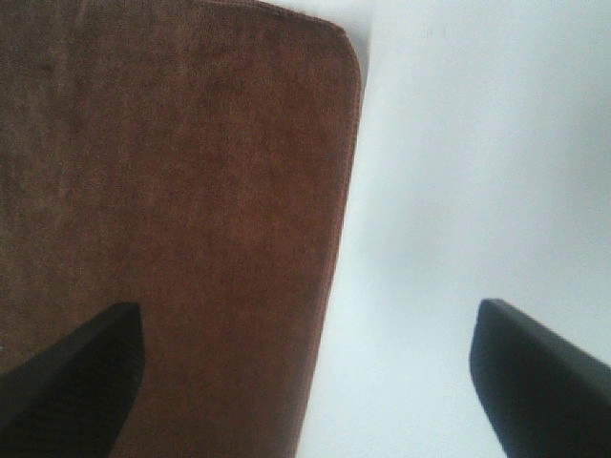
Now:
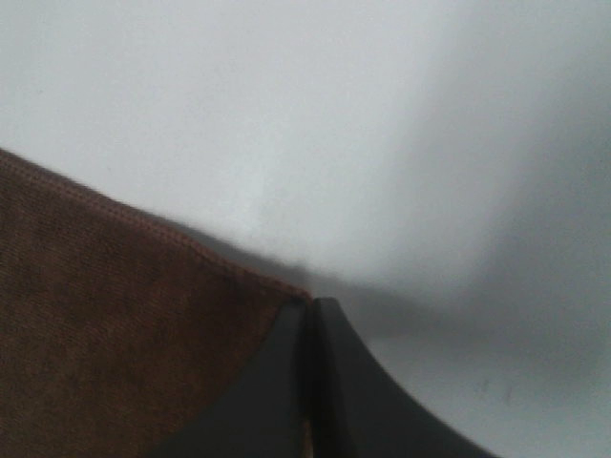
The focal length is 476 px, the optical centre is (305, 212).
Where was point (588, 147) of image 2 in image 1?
out of view
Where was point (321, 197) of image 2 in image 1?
out of view
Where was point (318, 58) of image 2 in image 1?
out of view
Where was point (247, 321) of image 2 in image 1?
[295, 28]
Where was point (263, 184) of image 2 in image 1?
out of view
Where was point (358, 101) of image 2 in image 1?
out of view
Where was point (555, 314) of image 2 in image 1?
out of view
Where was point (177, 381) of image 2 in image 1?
[259, 75]
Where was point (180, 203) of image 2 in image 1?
out of view
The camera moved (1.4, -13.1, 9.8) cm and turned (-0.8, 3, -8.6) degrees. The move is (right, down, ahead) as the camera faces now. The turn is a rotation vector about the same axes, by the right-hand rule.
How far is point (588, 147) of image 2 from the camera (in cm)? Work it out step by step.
Match in image 1: out of view, so can't triangulate
Depth by eye: about 13.0 cm
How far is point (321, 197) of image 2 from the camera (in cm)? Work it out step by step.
Match in image 1: out of view, so can't triangulate
Depth by eye: about 14.5 cm
